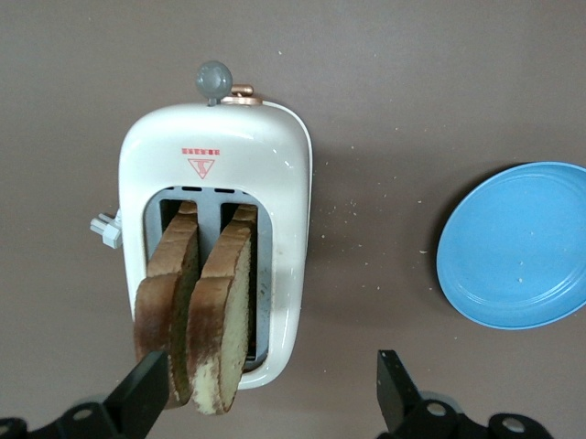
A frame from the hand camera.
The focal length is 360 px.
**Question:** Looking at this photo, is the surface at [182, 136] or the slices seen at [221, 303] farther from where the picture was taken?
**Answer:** surface at [182, 136]

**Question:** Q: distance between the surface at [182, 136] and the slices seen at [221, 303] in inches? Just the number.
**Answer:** 4.2

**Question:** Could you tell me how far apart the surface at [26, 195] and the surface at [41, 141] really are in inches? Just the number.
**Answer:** 2.7

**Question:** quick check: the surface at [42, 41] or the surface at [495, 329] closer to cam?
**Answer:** surface at [42, 41]

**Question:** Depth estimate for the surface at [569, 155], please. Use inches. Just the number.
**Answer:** 14.6

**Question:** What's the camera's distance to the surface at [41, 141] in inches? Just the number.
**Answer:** 15.1

